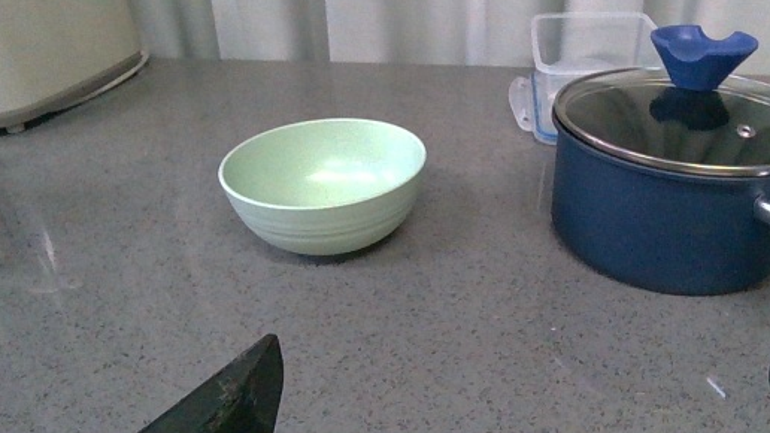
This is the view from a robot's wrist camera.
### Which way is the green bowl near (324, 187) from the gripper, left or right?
left

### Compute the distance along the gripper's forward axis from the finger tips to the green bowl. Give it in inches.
about 12.8 inches

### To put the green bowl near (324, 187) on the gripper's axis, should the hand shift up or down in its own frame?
down

